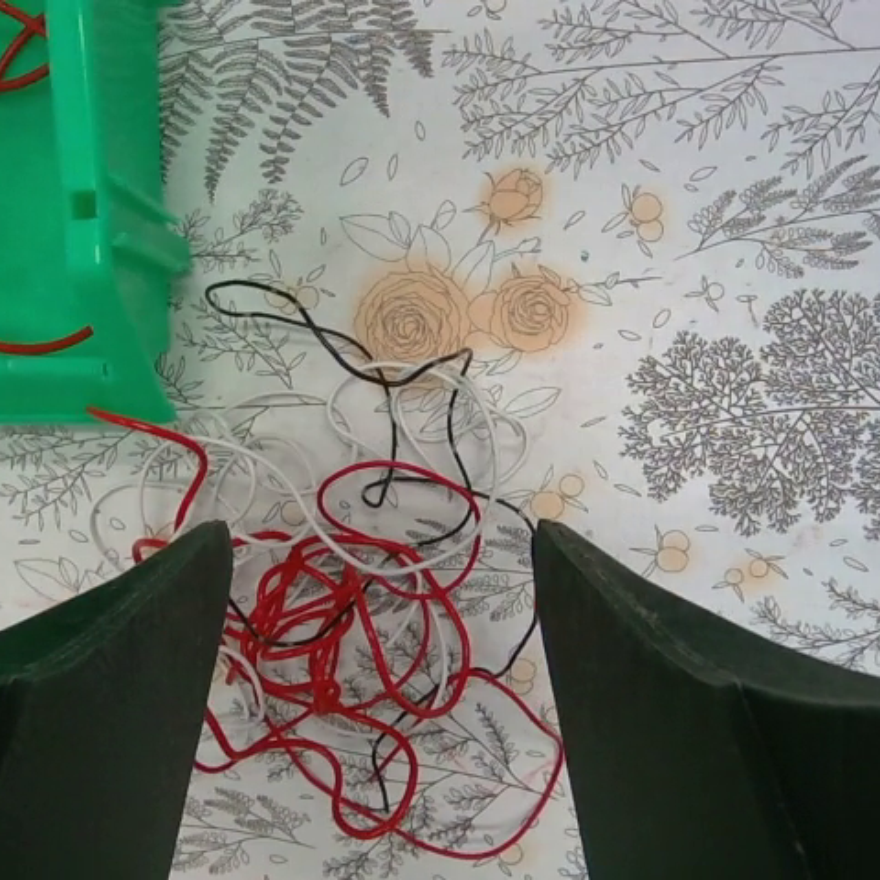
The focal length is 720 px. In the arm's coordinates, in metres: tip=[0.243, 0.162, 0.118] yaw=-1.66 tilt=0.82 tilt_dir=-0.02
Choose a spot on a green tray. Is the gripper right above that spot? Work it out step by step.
Green tray: at (39, 239)
Spot straight below the gripper: (405, 487)
Error right in the image ≈ -0.129 m
Error up in the image ≈ 0.086 m
Image right, in the arm's axes = (cos(yaw), sin(yaw)) = (cos(-1.66), sin(-1.66)) = (-0.089, -0.996)
Image up, in the arm's axes = (-sin(yaw), cos(yaw)) = (0.996, -0.089)
Move = error right × image right + error up × image up = -0.129 × (-0.089, -0.996) + 0.086 × (0.996, -0.089) = (0.097, 0.121) m
Goal = tip + move = (0.243, 0.162) + (0.097, 0.121) = (0.340, 0.283) m
Length of the move = √(0.097² + 0.121²) = 0.155 m
Lined up (within 0.02 m)? 0.155 ≥ 0.02, so no
